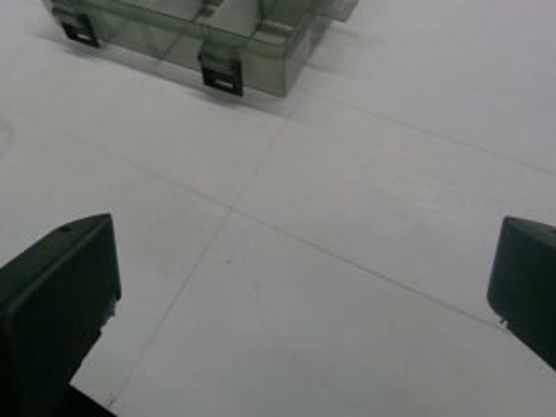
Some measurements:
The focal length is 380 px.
Looking at the point at (84, 284) and the point at (6, 138), what sits nearer the lens is the point at (84, 284).
The depth of the point at (277, 238) is nineteen centimetres.
The scene depth at the point at (322, 310) is eighteen centimetres.
As for the point at (212, 25) and the point at (77, 61), the farther away is the point at (77, 61).
The depth of the point at (297, 329) is seventeen centimetres.
